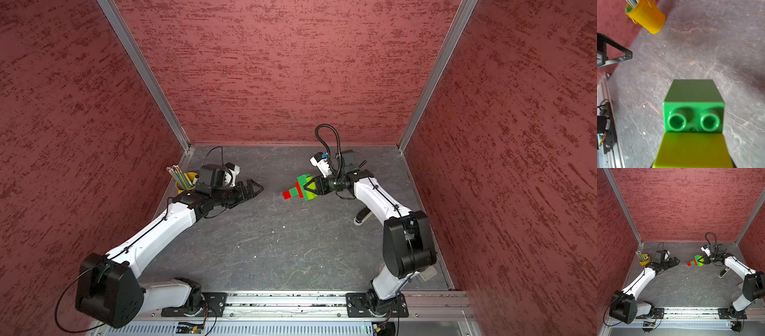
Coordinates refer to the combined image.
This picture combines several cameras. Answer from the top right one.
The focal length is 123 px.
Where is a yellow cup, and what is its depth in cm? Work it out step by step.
Location: (648, 17)
Edges: (639, 23), (654, 2)
Span in the image = sqrt((654 - 639)**2 + (23 - 2)**2) = 26 px
Physical span ~ 9.2 cm
Depth = focal length * physical span / span in the image = 123 * 9.2 / 26 = 43.5 cm
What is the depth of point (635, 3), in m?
0.436
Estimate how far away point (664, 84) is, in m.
0.388
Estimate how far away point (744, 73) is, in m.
0.261
